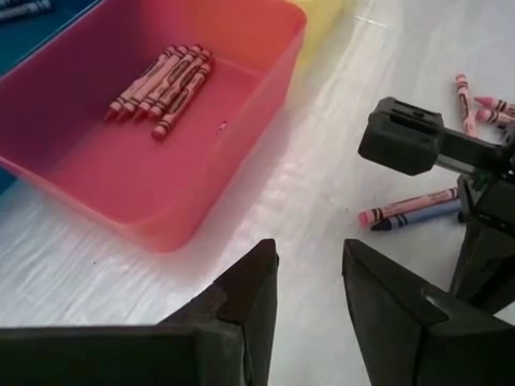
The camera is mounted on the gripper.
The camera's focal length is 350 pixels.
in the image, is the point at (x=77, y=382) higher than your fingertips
No.
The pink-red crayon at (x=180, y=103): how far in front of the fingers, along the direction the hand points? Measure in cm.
17.5 cm or so.
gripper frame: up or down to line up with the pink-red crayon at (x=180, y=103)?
You'd move up.
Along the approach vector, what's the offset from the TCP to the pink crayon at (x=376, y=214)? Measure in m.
I'd say 0.117 m.
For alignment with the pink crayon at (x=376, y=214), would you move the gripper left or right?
Easy: right.
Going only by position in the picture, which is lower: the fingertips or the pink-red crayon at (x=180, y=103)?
In the picture, the fingertips appear lower than the pink-red crayon at (x=180, y=103).
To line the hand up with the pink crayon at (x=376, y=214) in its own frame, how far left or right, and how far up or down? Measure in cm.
You'd move 5.5 cm to the right and 3.5 cm down.
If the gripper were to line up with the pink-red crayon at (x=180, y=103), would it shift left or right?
The answer is left.
